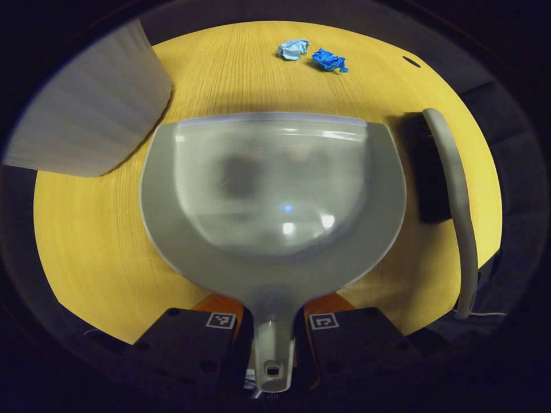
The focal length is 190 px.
Q: Give me the depth of the surface at x=379, y=115. Answer in cm. Answer in a sentence.
A: From the viewpoint of this photo, the surface at x=379, y=115 is 17.5 cm away.
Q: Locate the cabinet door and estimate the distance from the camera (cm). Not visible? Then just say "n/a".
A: n/a
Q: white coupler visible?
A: no
Q: Point to the dustpan, then give the depth in cm. Not visible? Then just say "n/a".
A: x=273, y=190, 15.3 cm
Q: How far away does the surface at x=367, y=186 sit from the point where this was shot (cm)? Answer in a sentence.
A: In this image, the depth of the surface at x=367, y=186 is roughly 15.1 cm.
